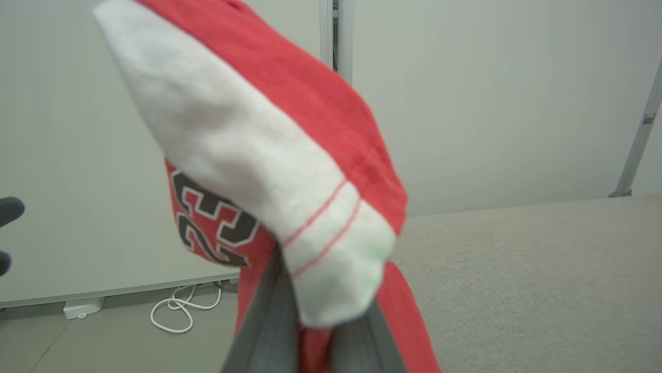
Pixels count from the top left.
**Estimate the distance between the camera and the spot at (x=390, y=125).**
It's roughly 741 mm from the lens.

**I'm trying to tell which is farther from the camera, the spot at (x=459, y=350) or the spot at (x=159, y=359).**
The spot at (x=159, y=359) lies farther out.

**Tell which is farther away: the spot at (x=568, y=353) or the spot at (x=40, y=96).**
I'd go with the spot at (x=40, y=96).

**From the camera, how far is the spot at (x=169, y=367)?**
Close to 599 mm.

